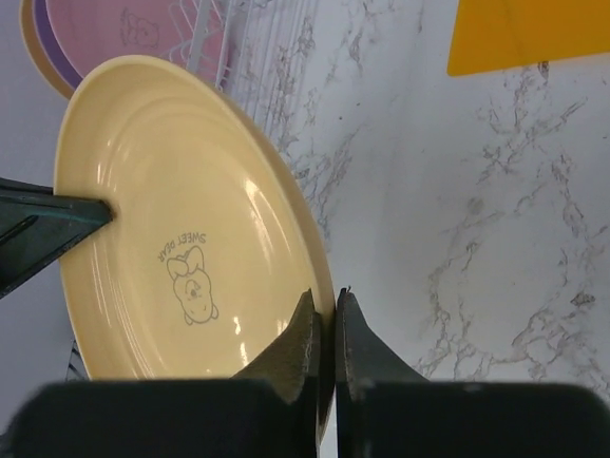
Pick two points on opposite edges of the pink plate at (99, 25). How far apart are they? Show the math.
Physical span ≈ 12.9 cm
Edge pixels: (54, 32), (177, 32)
Span in the image = 177 − 54 = 123 px
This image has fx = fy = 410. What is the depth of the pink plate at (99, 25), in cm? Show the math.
Depth = focal length × physical span / span in the image = 410 × 12.9 / 123 = 43.0 cm
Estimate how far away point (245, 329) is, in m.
0.184
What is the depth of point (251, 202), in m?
0.170
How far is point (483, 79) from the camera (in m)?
0.315
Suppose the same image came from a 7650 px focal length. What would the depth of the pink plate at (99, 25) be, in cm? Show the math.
Depth = focal length × physical span / span in the image = 7650 × 12.9 / 123 = 802.3 cm
